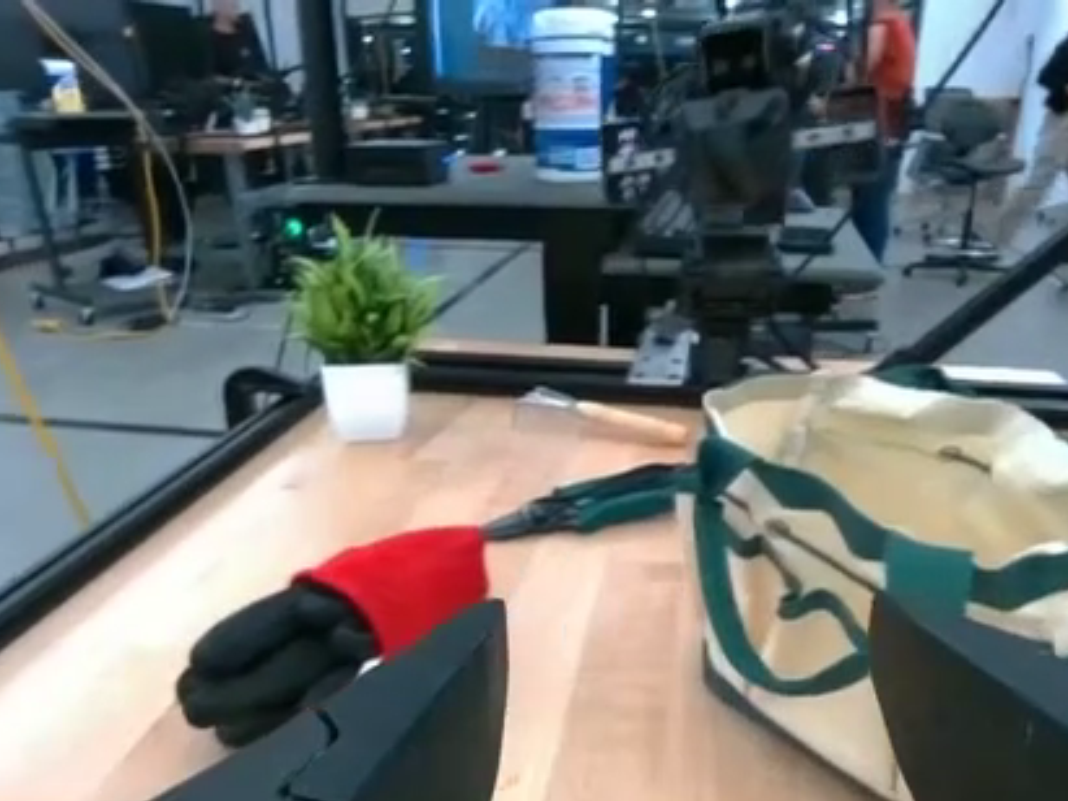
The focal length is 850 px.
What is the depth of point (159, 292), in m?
4.426
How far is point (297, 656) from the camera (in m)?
0.359
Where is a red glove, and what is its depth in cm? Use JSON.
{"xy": [409, 576], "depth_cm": 40.5}
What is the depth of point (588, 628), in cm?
46.2
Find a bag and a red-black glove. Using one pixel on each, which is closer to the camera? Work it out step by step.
Bag: at (871, 485), depth ≈ 40.5 cm
Red-black glove: at (281, 651), depth ≈ 36.0 cm
Compare the depths: 36.0 < 40.5
Answer: red-black glove
